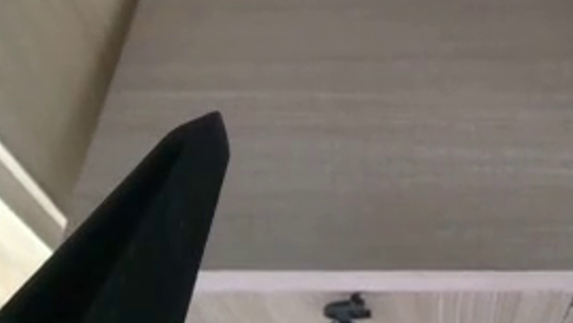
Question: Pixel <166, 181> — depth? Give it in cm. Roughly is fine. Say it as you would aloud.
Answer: eleven centimetres

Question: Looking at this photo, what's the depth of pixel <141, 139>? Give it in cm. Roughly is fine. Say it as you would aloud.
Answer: forty-eight centimetres

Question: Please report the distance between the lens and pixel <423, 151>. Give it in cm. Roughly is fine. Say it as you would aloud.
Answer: forty-four centimetres

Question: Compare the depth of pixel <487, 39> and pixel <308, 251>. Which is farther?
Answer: pixel <487, 39>

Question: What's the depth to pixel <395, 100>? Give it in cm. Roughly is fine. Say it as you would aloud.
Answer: forty-seven centimetres

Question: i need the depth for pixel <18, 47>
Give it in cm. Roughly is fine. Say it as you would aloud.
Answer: forty-five centimetres

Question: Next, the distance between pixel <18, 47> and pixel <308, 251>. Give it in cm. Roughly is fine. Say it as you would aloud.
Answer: twenty-one centimetres

